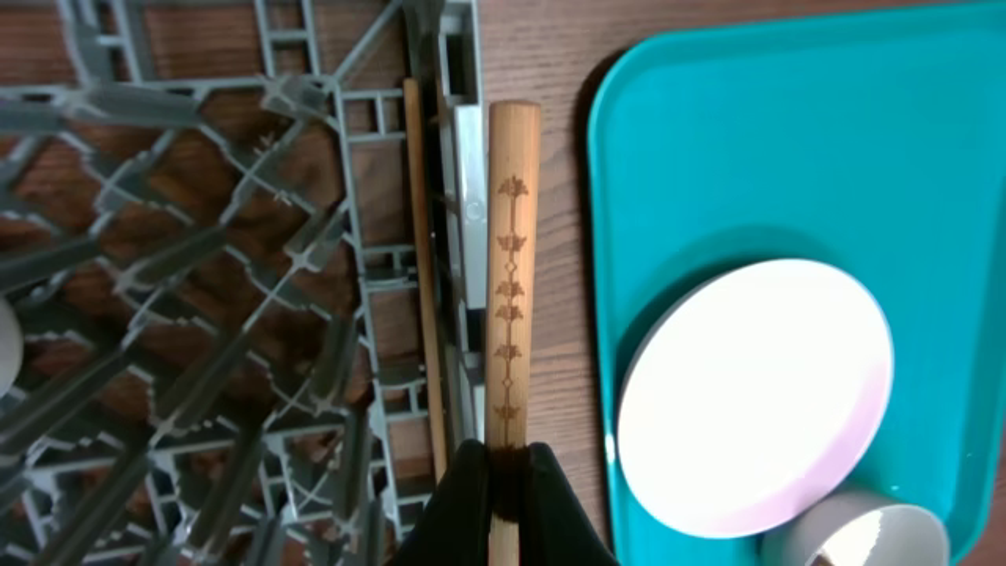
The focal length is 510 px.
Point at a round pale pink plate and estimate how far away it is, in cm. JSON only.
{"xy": [756, 393], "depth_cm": 32.4}
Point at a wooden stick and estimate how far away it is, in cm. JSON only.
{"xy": [414, 110], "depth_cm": 22.5}
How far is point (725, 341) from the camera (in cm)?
30.7
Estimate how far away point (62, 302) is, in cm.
23.3
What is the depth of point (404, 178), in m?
0.253
